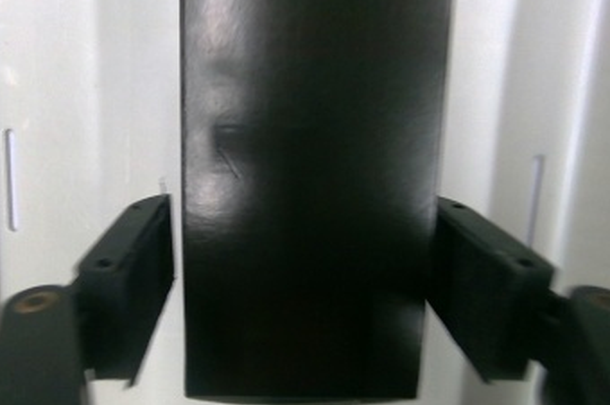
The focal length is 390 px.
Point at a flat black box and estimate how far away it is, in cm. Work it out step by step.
Pixel: (311, 190)
Endpoints: (183, 193), (435, 193)
Apparent span = 435 - 183 = 252 px
Real span ~ 4.8 cm
Depth = focal length * real span / apparent span = 390 * 4.8 / 252 = 7.4 cm
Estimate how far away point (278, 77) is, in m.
0.071
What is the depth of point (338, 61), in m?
0.070
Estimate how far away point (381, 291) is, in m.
0.078
